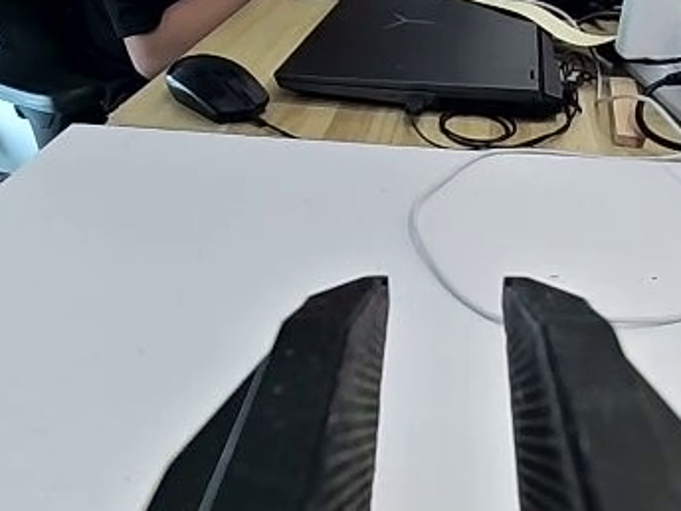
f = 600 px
Prompt: Distance to the spot at (52, 183) exceeds distance to the spot at (194, 365) by how much?
Response: The spot at (52, 183) is 14.4cm farther back.

Prompt: Distance to the spot at (535, 92) exceeds distance to the spot at (301, 220) by how much?
Response: The spot at (535, 92) is 10.0cm farther back.

Prompt: What depth would a depth sensor at the camera report for the spot at (315, 149)?
Response: Depth: 46.8cm.

Prompt: Camera-to-spot at (284, 151) range?
Response: Approximately 46.8cm.

Prompt: distance from camera to the spot at (216, 185)?
Response: The depth is 43.4cm.

